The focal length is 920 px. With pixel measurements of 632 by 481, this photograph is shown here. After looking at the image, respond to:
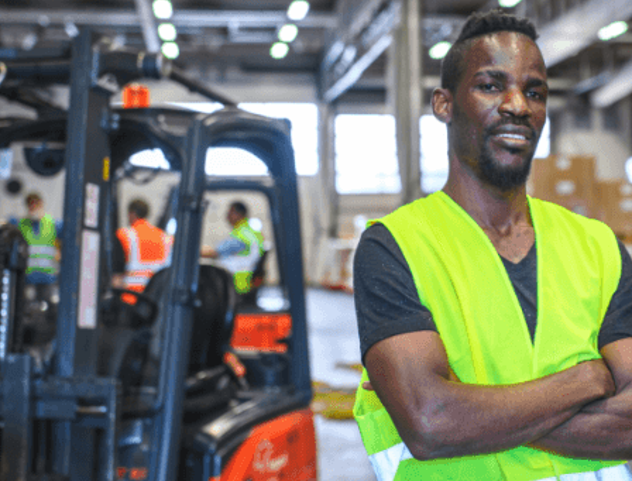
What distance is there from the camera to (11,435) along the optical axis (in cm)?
299

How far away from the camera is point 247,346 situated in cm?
909

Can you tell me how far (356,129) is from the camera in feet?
90.1

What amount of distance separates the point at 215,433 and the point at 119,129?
1.21 metres

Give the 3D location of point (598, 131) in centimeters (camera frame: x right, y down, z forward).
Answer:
(793, -305, 2523)

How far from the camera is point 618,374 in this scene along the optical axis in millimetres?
1639

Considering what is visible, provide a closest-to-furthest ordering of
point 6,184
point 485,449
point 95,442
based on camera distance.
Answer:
point 485,449
point 95,442
point 6,184

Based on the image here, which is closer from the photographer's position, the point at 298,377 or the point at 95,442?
the point at 95,442

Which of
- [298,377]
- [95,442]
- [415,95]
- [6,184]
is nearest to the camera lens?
[95,442]

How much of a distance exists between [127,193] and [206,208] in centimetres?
2216

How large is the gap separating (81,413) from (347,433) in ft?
17.7

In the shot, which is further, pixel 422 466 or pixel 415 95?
pixel 415 95

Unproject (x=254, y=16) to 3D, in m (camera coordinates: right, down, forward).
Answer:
(-1.24, -4.55, 18.66)

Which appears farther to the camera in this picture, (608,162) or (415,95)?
(608,162)

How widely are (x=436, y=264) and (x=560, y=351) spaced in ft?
0.87

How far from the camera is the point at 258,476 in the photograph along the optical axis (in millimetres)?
3768

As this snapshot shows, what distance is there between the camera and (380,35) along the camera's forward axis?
17.1 metres

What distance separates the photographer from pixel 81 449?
310 cm

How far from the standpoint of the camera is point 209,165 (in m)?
3.45

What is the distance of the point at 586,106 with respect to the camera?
25.5 meters

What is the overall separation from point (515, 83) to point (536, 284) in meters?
0.37

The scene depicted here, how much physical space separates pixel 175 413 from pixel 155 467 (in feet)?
0.61

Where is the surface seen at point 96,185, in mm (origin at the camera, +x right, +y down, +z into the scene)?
(-736, -186, 3142)
